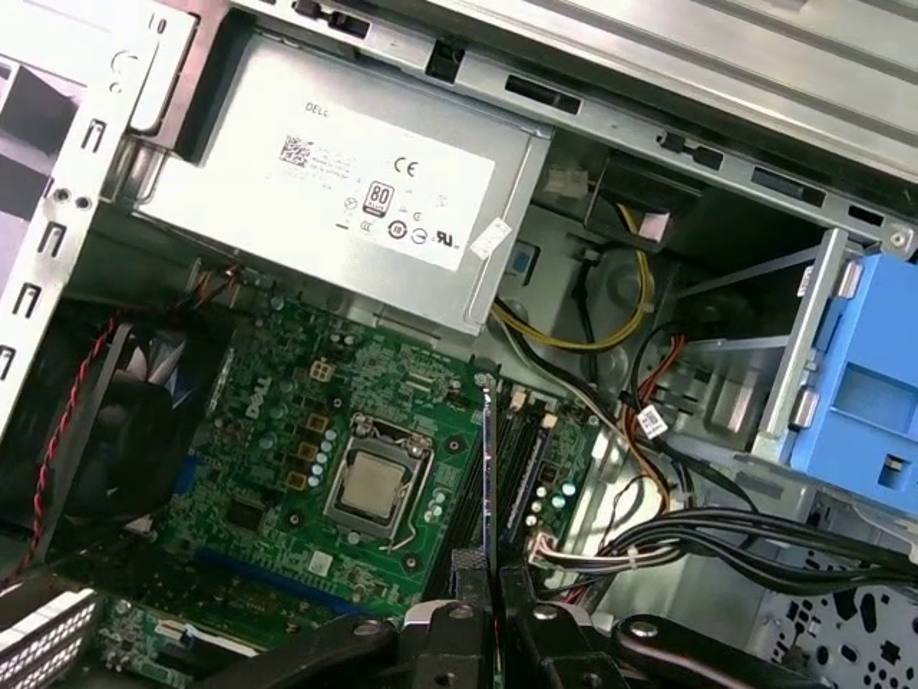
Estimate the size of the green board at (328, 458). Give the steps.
Physical size ≈ 16.1 cm
Edge pixels: (281, 586), (377, 331)
Apparent size = √((377 - 281)² + (586 - 331)²) = 272 px
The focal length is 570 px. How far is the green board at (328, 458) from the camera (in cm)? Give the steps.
Depth = focal length · physical size / apparent size = 570 · 16.1 / 272 = 33.7 cm
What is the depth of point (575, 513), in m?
0.343
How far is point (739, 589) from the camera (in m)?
0.352
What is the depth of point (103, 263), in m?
0.209
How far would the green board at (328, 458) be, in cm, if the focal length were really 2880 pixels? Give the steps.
Depth = focal length · physical size / apparent size = 2880 · 16.1 / 272 = 170.5 cm
